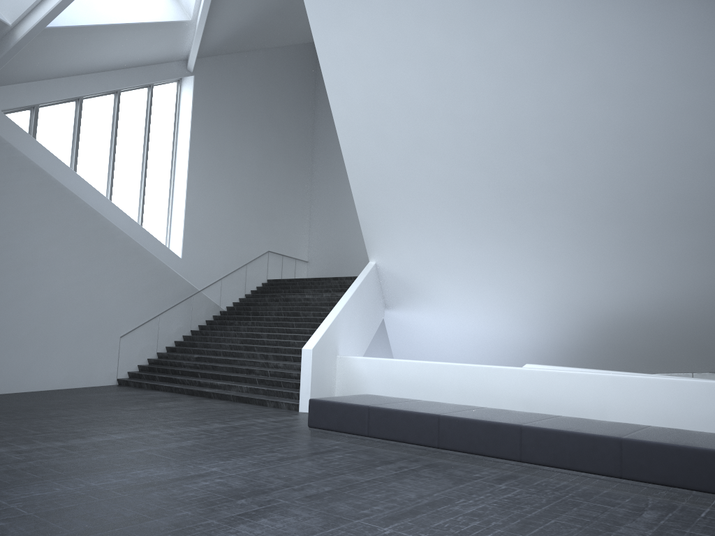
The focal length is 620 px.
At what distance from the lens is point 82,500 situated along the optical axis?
5571 millimetres

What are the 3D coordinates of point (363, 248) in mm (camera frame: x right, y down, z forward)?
(242, -782, 25206)

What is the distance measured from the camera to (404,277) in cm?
1781

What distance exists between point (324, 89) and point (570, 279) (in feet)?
56.7

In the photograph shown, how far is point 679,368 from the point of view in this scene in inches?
538

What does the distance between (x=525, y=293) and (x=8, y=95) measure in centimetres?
1260

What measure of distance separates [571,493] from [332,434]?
12.4 feet

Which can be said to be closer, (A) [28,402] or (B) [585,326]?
(A) [28,402]

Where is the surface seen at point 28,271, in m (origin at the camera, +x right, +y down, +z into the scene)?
(-7.46, 0.07, 14.03)

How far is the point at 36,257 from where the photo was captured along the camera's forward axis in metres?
14.2

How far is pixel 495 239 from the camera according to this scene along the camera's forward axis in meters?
14.2

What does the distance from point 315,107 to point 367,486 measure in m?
23.4

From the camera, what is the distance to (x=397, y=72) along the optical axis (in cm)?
1226

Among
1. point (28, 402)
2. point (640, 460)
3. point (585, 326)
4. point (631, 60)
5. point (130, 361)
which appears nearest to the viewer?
point (640, 460)

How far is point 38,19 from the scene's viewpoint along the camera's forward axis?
1129 cm

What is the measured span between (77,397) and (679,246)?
12473mm

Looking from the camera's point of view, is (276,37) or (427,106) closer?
(427,106)

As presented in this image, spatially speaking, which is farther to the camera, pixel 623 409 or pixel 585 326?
pixel 585 326

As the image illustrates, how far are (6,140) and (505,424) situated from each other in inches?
478

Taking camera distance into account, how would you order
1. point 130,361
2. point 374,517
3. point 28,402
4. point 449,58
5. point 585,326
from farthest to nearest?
point 130,361, point 585,326, point 28,402, point 449,58, point 374,517

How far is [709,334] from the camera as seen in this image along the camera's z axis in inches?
488

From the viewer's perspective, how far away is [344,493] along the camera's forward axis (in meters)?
6.16

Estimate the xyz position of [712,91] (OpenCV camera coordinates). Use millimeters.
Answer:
(5123, -2544, 8935)
